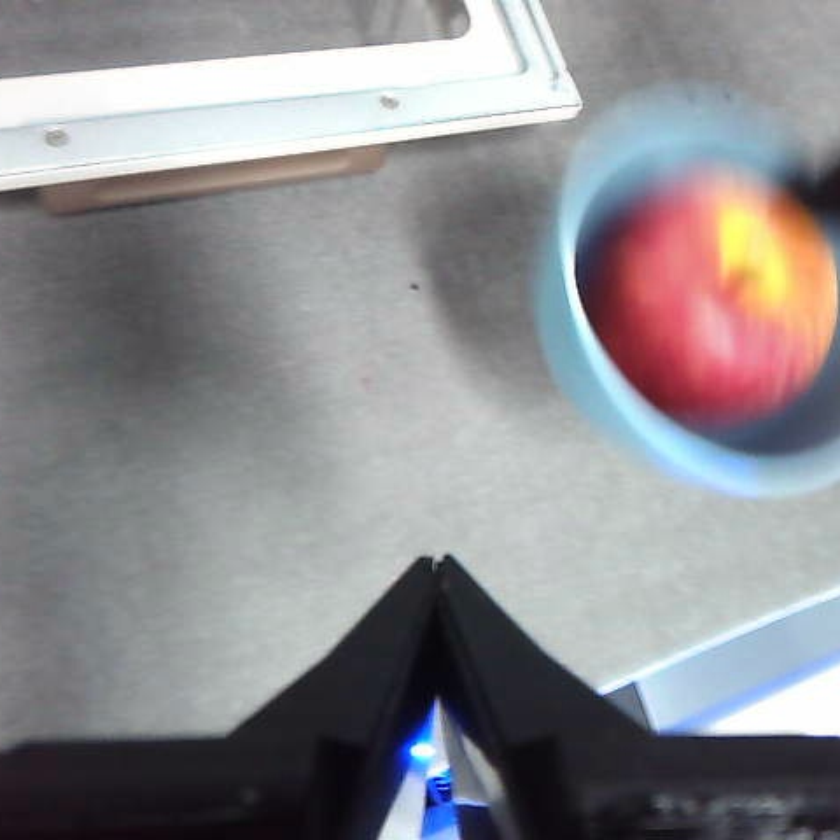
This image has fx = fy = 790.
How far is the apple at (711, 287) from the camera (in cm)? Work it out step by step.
Real span ≈ 8.9 cm
Endpoints: (653, 190), (782, 405)
Span in pixels = √((782 − 653)² + (405 − 190)²) = 251 px
Depth = focal length × real span ÷ span in pixels = 790 × 8.9 ÷ 251 = 28.0 cm
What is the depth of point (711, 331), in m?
0.27
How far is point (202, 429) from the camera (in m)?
0.30
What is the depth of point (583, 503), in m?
0.34
